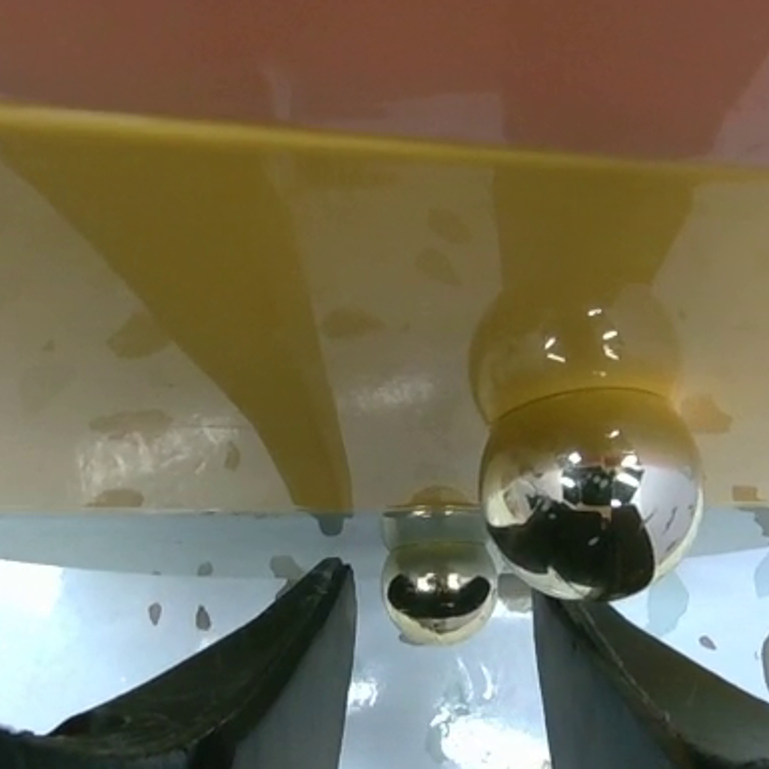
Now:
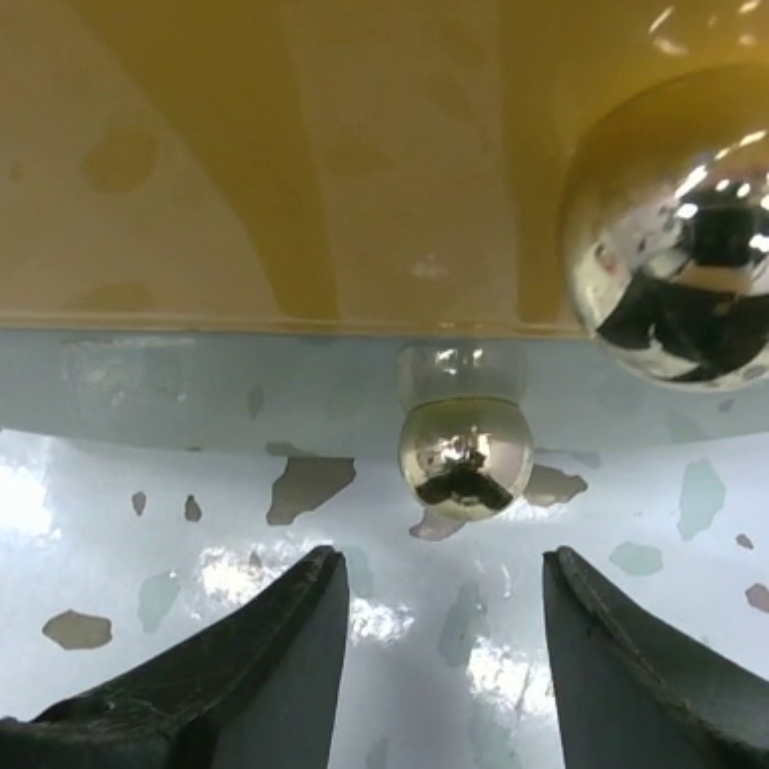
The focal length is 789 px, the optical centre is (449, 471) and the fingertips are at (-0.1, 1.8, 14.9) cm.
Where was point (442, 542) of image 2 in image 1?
[427, 647]
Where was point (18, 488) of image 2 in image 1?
[46, 608]
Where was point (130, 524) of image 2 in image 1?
[147, 632]
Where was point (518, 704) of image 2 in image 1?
out of view
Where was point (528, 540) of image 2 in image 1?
[507, 643]
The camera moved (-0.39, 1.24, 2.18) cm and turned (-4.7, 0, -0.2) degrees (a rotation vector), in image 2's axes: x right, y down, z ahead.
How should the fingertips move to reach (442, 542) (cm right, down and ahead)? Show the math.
In image 1: (427, 647)
Lens distortion: small
Without the rotation = (427, 647) rotated by (4.7, 0, 0.2) degrees = (427, 580)
Parallax in y = 580 - 542 = 38 px
Pixels from centre = 580 - 471 = 109 px
Depth = (focal length × move down - pixels from centre × move ahead) / parallax = (789 × 1.24 - 109 × 2.18) / 38 = (978.36 - 237.62) / 38 = 740.74 / 38 = 19.5 cm
Right of the camera = (x - centre x) × depth / focal length = (442 - 449) × 19.5 / 789 = -0.2 cm
Down from the camera = (y - centre y) × depth / focal length = (542 - 471) × 19.5 / 789 = 1.8 cm
From the fingertips = (right, down, depth) - fingertips = (-0.2, 1.8, 19.5) - (-0.1, 1.8, 14.9) = (-0.1, 0.0, 4.6) cm
If I closed now, would that point be between the fingertips? no
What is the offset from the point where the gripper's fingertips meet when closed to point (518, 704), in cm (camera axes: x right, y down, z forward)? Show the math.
In image 1: out of view, so can't triangulate
Estimated depth ≈ 18.6 cm
Right of the camera = (x - centre x) × depth / focal length = (518 - 449) × 18.6 / 789 = 1.6 cm
Down from the camera = (y - centre y) × depth / focal length = (704 - 471) × 18.6 / 789 = 5.5 cm
From the fingertips = (right, down, depth) - fingertips = (1.6, 5.5, 18.6) - (-0.1, 1.8, 14.9) = (1.7, 3.7, 3.7) cm
If I closed now, would that point be between the fingertips? no
